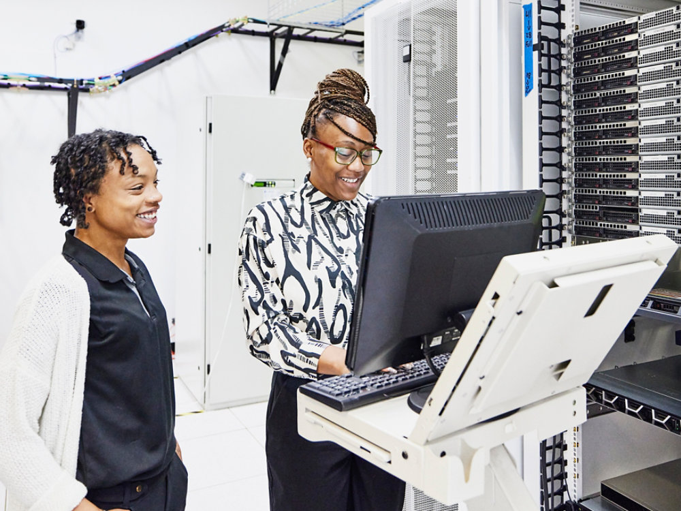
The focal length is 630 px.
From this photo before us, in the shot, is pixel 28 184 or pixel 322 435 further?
pixel 28 184

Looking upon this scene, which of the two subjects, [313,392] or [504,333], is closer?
[504,333]

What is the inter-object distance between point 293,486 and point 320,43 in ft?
14.1

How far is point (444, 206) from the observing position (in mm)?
999

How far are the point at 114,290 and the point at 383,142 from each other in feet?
4.02

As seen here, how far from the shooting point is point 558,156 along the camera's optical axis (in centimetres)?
187

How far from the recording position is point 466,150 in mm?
1842

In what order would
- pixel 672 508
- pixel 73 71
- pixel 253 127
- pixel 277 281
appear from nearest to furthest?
pixel 277 281 < pixel 672 508 < pixel 253 127 < pixel 73 71

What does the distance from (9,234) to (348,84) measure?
358cm

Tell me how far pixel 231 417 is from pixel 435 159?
2.22 meters

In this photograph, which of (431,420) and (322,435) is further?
(322,435)

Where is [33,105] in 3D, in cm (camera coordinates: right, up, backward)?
(-207, 101, -422)

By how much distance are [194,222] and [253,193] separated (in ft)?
1.50

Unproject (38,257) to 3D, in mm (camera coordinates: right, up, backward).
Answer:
(-2086, -12, -4332)

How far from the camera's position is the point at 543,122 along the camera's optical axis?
6.03 ft

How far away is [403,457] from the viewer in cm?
84

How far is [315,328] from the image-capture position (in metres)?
1.35

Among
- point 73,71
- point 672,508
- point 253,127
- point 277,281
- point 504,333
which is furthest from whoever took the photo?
point 73,71

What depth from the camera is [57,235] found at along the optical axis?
4.38 meters

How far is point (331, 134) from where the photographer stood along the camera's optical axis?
54.7 inches

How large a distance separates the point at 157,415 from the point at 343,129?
71 centimetres

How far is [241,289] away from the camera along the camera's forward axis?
4.59 feet

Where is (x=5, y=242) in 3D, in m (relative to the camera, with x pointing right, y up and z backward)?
(-2.26, 0.08, -4.23)
